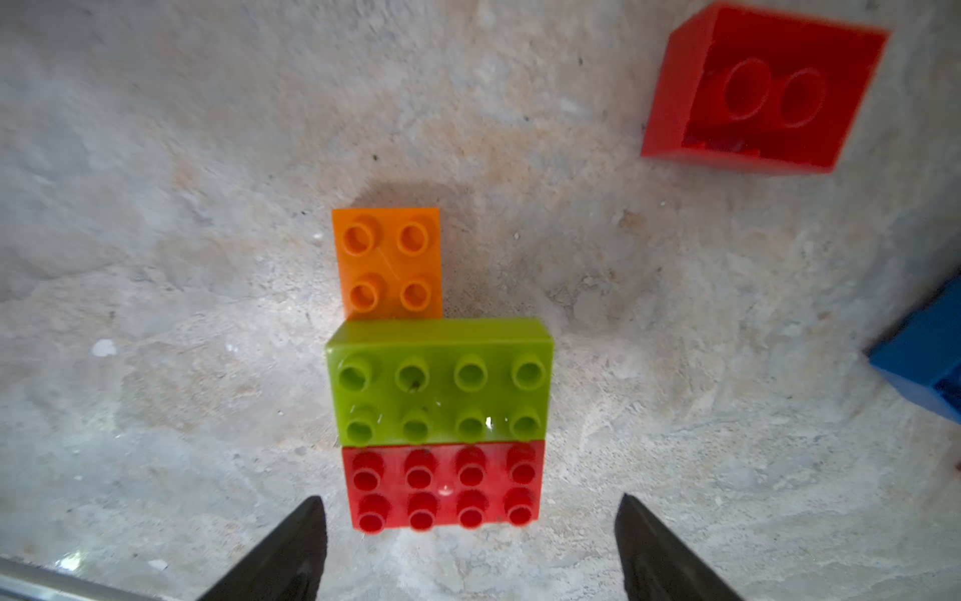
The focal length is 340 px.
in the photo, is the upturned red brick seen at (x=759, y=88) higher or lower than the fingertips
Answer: higher
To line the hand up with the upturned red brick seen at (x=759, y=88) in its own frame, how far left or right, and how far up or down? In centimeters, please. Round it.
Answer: right by 8 cm and up by 10 cm
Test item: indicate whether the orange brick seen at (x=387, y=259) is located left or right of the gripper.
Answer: left
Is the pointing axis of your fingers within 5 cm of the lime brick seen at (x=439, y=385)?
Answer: yes
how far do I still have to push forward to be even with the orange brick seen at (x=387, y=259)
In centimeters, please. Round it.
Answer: 4 cm
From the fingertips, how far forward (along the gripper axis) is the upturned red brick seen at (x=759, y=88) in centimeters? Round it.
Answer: 5 cm
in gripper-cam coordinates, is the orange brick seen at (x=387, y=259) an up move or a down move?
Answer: up
